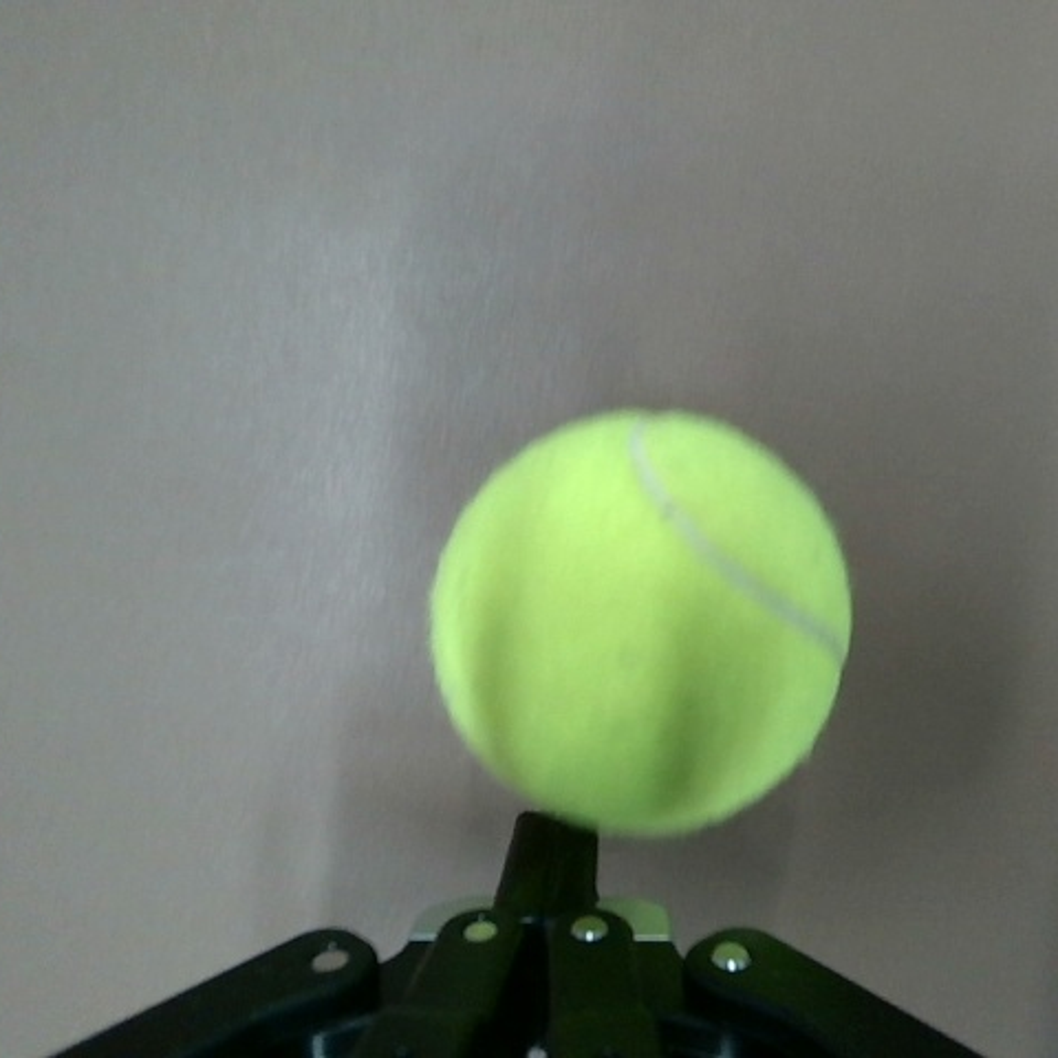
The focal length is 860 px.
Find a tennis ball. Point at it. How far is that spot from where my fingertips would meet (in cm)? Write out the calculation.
Where the fingertips would meet: pixel (554, 861), depth ≈ 16.4 cm
Tennis ball: pixel (642, 596), depth ≈ 12.1 cm
Forward = object depth - fingertip depth = 12.1 - 16.4 = -4.3 cm
Right of the fingertips ≈ 1.5 cm
Down from the fingertips ≈ -5.4 cm
Distance = √(forward² + right² + down²) = √((-4.3)² + 1.5² + (-5.4)²) = 7.1 cm
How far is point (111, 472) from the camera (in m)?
0.16
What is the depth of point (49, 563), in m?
0.16
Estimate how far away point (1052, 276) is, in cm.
16.4
